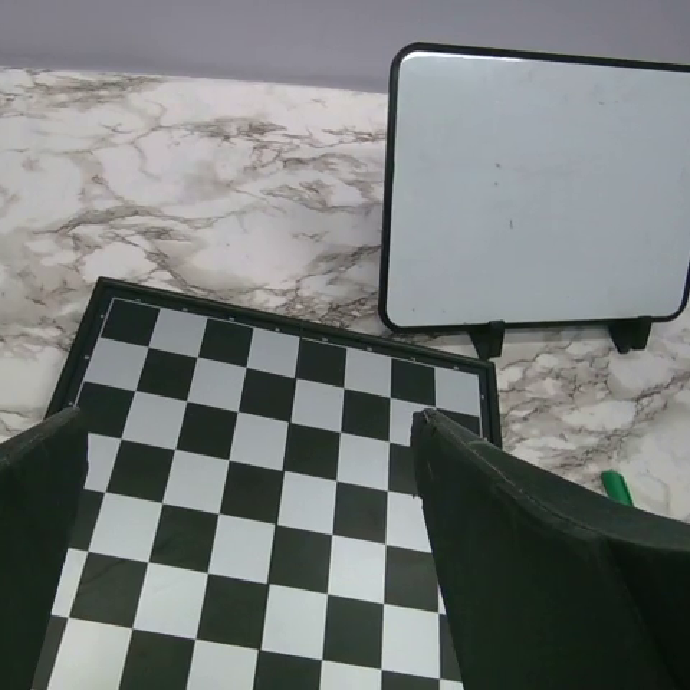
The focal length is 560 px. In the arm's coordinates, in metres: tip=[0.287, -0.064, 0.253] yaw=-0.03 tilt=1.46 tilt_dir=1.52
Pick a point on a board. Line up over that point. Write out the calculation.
Board: pixel (249, 549)
Where the gripper would land: (195, 584)
Gap right in the picture ~ 0.030 m
Gap up in the picture ~ 0.021 m
Picture right, in the arm's axes = (cos(yaw), sin(yaw)) = (cos(-0.03), sin(-0.03)) = (1.000, -0.030)
Picture up, in the arm's axes = (-sin(yaw), cos(yaw)) = (0.030, 1.000)
Move = gap right * picture right + gap up * picture up = 0.030 * (1.000, -0.030) + 0.021 * (0.030, 1.000) = (0.031, 0.020) m
Target = tip + move = (0.287, -0.064) + (0.031, 0.020) = (0.318, -0.044) m
Length of the move = sqrt(0.031**2 + 0.020**2) = 0.037 m
Lined up before the move (within 0.02 m)? 0.037 >= 0.02, so no
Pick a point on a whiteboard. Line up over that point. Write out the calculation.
Whiteboard: pixel (546, 180)
Where the gripper would land: (195, 584)
Gap right in the picture ~ 0.247 m
Gap up in the picture ~ 0.292 m
Picture right, in the arm's axes = (cos(yaw), sin(yaw)) = (cos(-0.03), sin(-0.03)) = (1.000, -0.030)
Picture up, in the arm's axes = (-sin(yaw), cos(yaw)) = (0.030, 1.000)
Move = gap right * picture right + gap up * picture up = 0.247 * (1.000, -0.030) + 0.292 * (0.030, 1.000) = (0.256, 0.285) m
Target = tip + move = (0.287, -0.064) + (0.256, 0.285) = (0.543, 0.221) m
Length of the move = sqrt(0.256**2 + 0.285**2) = 0.383 m
Lined up before the move (within 0.02 m)? 0.383 >= 0.02, so no
